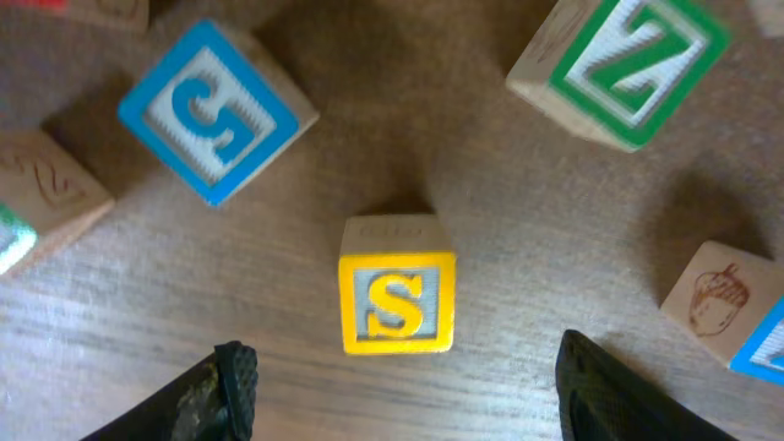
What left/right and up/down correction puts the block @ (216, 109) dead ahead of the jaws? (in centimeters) left: 3.8, up: 5.6
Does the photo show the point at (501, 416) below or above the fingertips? below
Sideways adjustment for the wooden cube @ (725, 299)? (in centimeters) right: 10.2
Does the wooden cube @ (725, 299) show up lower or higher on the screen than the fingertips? higher
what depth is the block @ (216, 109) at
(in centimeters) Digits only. 8.8
